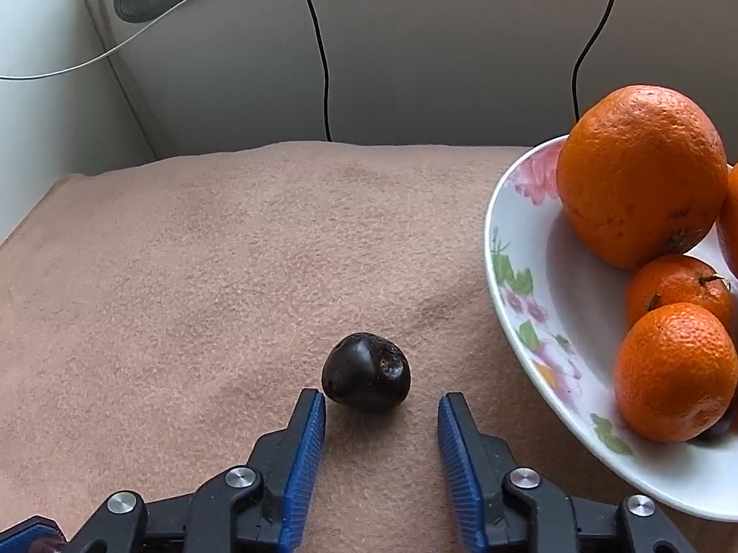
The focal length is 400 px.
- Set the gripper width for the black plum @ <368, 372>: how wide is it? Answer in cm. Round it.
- Somewhere near 3 centimetres.
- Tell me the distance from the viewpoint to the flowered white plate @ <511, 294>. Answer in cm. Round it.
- Roughly 12 centimetres.
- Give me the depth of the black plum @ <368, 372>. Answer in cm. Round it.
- Roughly 11 centimetres.
